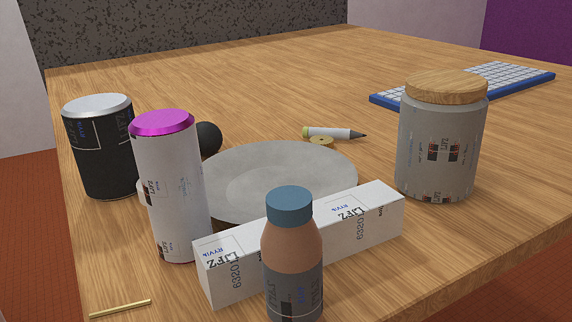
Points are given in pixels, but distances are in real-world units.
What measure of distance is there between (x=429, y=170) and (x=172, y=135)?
0.258 m

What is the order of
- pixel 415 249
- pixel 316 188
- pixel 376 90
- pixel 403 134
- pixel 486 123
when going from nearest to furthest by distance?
pixel 415 249 < pixel 403 134 < pixel 316 188 < pixel 486 123 < pixel 376 90

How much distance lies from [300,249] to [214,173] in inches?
10.32

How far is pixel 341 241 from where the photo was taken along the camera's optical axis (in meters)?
0.360

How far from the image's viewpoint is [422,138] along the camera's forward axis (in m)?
0.410

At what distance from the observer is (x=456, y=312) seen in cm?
143.8

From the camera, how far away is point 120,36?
3.752ft

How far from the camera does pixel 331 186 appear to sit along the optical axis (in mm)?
467

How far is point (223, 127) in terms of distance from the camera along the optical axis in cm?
66.4

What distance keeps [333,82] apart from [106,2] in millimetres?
678

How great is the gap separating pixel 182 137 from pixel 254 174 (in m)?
0.196

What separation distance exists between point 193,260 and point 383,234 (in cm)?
17.6

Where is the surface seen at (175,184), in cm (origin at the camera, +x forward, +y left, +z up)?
(33.4, 9.0, -1.9)

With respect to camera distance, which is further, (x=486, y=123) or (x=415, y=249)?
(x=486, y=123)

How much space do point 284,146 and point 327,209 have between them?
0.645ft

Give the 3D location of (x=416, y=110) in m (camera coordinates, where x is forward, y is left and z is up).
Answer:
(0.404, -0.128, 0.049)

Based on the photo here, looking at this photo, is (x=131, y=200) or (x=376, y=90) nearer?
(x=131, y=200)

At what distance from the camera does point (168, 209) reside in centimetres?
34.3

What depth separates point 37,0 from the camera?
1020mm

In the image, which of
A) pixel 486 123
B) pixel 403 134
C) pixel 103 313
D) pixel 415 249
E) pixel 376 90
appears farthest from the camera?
pixel 376 90

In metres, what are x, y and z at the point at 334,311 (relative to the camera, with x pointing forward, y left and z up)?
(0.318, -0.038, -0.116)

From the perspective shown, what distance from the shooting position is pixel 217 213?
0.416 meters
